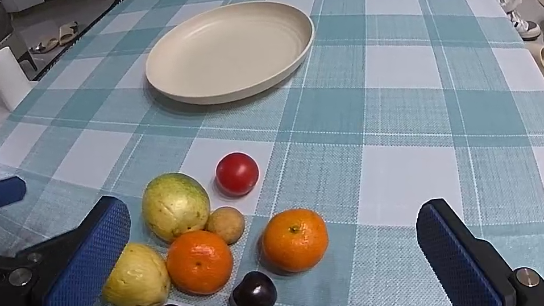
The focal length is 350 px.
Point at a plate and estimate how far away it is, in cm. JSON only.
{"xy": [229, 53], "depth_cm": 41.3}
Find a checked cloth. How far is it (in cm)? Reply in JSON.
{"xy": [416, 96], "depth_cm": 30.8}
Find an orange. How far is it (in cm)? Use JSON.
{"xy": [198, 260], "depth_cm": 19.0}
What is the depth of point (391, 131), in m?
0.282
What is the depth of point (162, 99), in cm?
37.5
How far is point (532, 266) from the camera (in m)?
0.166
